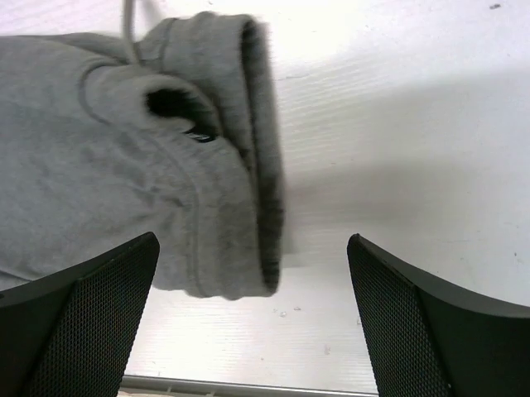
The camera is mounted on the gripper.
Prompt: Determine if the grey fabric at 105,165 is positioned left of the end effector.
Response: yes

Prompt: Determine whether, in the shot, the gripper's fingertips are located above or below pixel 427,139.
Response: The gripper's fingertips appear below pixel 427,139 in the shot.

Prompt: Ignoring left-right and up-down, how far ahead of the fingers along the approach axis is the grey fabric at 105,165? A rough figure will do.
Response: 0.09 m from the fingertips.

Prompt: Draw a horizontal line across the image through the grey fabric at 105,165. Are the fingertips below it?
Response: Yes.

